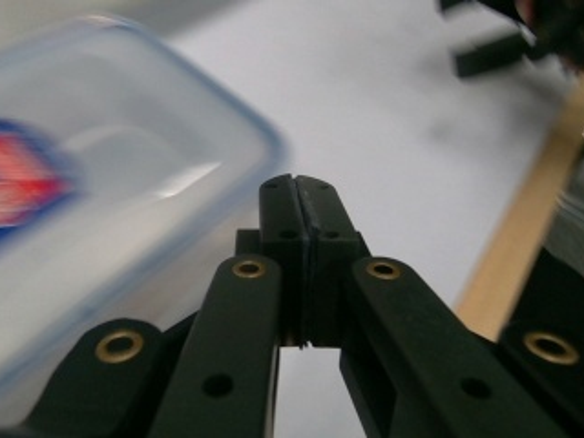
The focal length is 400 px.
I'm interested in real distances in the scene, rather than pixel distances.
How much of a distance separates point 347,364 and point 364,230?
0.15m

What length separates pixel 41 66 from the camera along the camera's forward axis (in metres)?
0.25

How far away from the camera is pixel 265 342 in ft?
0.20

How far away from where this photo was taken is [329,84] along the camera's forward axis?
300 millimetres

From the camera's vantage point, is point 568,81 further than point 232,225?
Yes

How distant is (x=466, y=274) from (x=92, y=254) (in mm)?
203

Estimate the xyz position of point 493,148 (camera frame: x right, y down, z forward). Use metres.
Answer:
(0.149, -0.052, 0.302)

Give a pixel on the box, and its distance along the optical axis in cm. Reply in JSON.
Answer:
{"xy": [17, 208], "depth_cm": 19.4}

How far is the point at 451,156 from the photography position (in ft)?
0.94

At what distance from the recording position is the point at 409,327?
0.209 ft

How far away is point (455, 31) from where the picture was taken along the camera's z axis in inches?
15.24

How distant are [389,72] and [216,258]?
22.0 cm

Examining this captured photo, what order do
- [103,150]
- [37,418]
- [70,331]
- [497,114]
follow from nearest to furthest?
1. [37,418]
2. [70,331]
3. [103,150]
4. [497,114]

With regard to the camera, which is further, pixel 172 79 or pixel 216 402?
pixel 172 79

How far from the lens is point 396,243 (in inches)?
9.16

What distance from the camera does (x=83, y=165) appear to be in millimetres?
216

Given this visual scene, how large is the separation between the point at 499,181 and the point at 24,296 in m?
0.29

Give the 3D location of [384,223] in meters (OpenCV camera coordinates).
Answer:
(0.054, 0.003, 0.238)
